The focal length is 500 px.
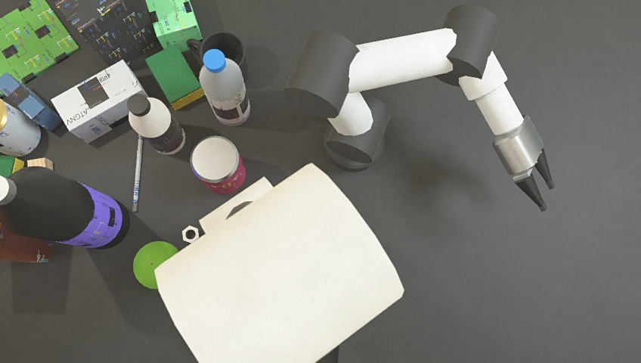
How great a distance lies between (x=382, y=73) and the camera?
0.658 m

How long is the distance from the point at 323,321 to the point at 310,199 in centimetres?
6.0

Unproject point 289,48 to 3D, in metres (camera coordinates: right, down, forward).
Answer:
(-0.058, -0.246, 0.922)

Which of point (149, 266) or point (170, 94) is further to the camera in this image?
point (170, 94)

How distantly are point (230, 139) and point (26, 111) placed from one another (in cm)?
32.3

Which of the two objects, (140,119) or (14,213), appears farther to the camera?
(140,119)

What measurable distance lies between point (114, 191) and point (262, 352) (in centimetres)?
70.2

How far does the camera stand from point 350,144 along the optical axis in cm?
75.5

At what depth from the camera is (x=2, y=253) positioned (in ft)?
2.268

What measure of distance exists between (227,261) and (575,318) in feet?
2.605

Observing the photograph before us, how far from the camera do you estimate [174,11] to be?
84.6 centimetres

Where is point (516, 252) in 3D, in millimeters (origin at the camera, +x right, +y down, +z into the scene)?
(339, 122, 865)

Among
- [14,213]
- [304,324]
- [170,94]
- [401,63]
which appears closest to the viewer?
[304,324]

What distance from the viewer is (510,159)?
712 mm

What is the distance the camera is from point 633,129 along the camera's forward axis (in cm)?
92.1

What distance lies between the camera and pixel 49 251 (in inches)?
32.35

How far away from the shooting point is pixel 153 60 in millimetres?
861

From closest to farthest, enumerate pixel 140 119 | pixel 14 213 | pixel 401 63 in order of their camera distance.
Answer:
1. pixel 14 213
2. pixel 401 63
3. pixel 140 119

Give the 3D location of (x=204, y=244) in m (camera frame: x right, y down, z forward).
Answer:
(-0.060, 0.032, 0.257)

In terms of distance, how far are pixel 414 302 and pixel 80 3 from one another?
706mm

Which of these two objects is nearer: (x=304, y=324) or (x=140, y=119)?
(x=304, y=324)

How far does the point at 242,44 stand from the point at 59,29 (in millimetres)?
346

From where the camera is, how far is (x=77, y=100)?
80.7 centimetres
